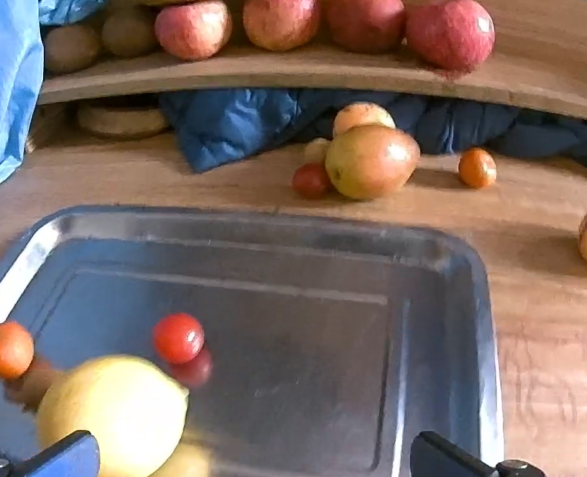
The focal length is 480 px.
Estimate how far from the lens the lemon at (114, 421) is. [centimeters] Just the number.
15.9
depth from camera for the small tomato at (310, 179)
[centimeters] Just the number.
32.6
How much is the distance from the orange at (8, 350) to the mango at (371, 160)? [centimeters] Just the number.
24.1
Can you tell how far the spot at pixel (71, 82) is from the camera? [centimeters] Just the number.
39.4
